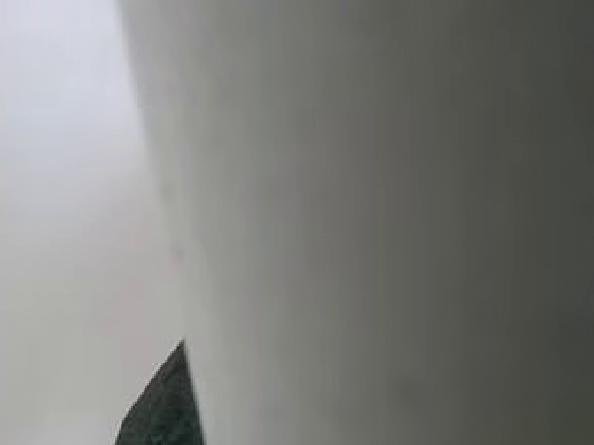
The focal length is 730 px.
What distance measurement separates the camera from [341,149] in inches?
2.32

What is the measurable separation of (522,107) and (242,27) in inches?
0.94

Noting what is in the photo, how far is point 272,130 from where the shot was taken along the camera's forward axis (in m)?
0.06

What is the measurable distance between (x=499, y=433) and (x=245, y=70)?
0.130 ft

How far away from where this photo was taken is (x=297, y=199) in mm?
63

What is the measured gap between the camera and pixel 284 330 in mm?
69

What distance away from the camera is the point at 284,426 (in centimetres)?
7.4

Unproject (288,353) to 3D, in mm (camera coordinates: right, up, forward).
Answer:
(-1, -12, 70)

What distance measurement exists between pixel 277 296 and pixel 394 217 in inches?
0.59

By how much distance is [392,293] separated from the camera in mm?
62

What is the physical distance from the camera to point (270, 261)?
6.7 cm

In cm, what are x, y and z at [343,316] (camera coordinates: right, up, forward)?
(0.4, -0.8, 6.5)

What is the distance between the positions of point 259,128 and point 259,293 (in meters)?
0.02

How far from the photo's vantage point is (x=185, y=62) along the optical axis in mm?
66

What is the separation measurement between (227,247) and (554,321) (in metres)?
0.03

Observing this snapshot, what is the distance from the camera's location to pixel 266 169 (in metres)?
0.06

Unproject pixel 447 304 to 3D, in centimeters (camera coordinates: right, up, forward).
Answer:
(1.3, -0.7, 6.1)

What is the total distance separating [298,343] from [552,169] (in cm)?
2.8
